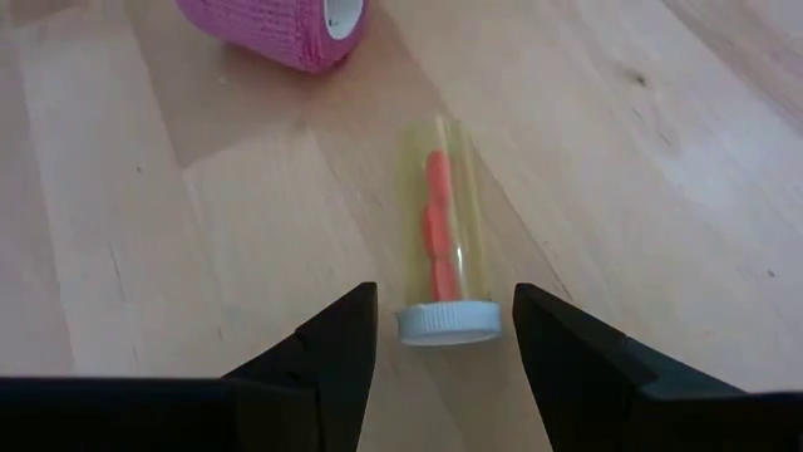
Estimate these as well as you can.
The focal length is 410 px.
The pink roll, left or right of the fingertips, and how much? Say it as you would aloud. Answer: left four centimetres
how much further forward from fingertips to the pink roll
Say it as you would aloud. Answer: five centimetres
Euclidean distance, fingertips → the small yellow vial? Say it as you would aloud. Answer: one centimetre
